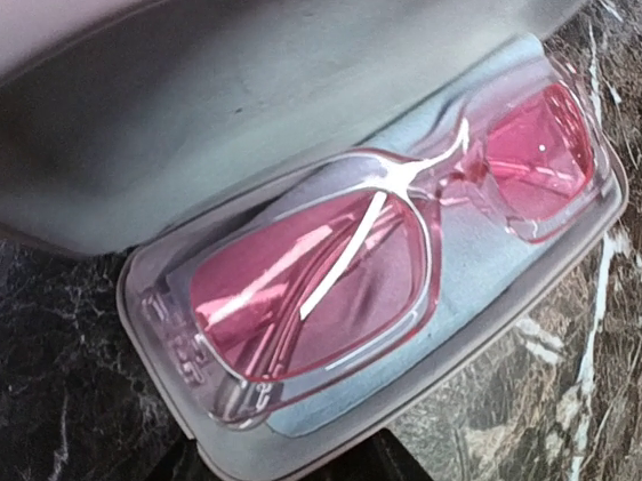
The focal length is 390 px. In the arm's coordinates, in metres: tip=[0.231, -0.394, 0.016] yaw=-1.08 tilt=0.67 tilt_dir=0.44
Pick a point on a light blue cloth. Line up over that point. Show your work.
Light blue cloth: at (483, 257)
Where the gripper would land: (286, 449)
Offset right in the image ~ 0.055 m
Offset up in the image ~ 0.049 m
Image right, in the arm's axes = (cos(yaw), sin(yaw)) = (cos(-1.08), sin(-1.08)) = (0.471, -0.882)
Image up, in the arm's axes = (-sin(yaw), cos(yaw)) = (0.882, 0.471)
Move = offset right * image right + offset up * image up = 0.055 * (0.471, -0.882) + 0.049 * (0.882, 0.471) = (0.069, -0.025) m
Goal = tip + move = (0.231, -0.394) + (0.069, -0.025) = (0.300, -0.419) m
Length of the move = sqrt(0.069**2 + (-0.025)**2) = 0.073 m
Already lined up (within 0.02 m)? 0.073 >= 0.02, so no
